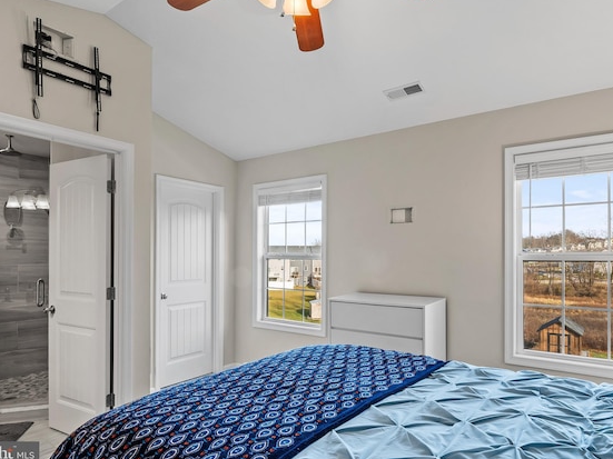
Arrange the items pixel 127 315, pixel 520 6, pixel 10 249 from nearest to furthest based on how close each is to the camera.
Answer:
1. pixel 520 6
2. pixel 127 315
3. pixel 10 249

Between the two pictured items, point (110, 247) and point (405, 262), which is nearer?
point (110, 247)

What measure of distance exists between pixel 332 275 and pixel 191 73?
7.25ft

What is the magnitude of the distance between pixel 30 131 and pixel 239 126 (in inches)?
77.7

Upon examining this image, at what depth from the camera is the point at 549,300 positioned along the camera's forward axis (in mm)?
3175

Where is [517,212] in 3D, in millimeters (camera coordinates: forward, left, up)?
(3277, -1631, 129)

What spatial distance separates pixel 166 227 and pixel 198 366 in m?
1.52

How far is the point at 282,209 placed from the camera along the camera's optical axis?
4767mm

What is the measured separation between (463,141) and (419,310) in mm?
1418

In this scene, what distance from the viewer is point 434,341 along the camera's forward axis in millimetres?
3313

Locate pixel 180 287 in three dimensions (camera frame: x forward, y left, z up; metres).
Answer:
(4.43, 1.28, -0.59)

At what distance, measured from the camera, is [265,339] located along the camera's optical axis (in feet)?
15.4

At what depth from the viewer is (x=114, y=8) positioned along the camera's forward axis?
9.34ft

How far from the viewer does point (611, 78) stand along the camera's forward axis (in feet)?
9.06

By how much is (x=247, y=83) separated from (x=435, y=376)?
2660mm

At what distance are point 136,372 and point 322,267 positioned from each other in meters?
1.97

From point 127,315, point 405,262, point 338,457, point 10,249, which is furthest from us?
point 10,249

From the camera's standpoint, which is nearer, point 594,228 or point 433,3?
point 433,3

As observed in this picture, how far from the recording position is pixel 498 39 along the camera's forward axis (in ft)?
8.58

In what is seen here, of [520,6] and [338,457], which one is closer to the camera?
[338,457]

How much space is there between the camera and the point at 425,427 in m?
1.33

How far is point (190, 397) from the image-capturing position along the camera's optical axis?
1.58m

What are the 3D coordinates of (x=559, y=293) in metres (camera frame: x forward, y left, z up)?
(3.14, -1.87, -0.48)
